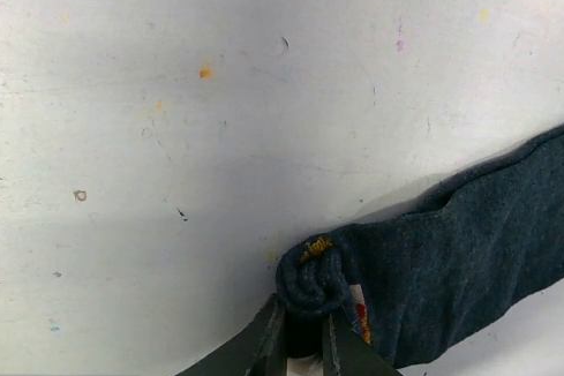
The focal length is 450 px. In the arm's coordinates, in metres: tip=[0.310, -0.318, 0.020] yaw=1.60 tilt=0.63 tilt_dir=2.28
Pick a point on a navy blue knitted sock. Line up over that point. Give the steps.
Navy blue knitted sock: at (421, 278)
Going straight down, the gripper lands at: (307, 305)
Offset right in the image ≈ 0.045 m
Offset up in the image ≈ -0.001 m
Image right, in the arm's axes = (cos(yaw), sin(yaw)) = (cos(1.60), sin(1.60)) = (-0.029, 1.000)
Image up, in the arm's axes = (-sin(yaw), cos(yaw)) = (-1.000, -0.029)
Move = offset right * image right + offset up * image up = 0.045 * (-0.029, 1.000) + (-0.001) * (-1.000, -0.029) = (0.000, 0.045) m
New position = tip + move = (0.310, -0.318) + (0.000, 0.045) = (0.310, -0.273) m
Length of the move = sqrt(0.000^2 + 0.045^2) = 0.045 m
Already lined up (within 0.02 m)? 0.045 >= 0.02, so no
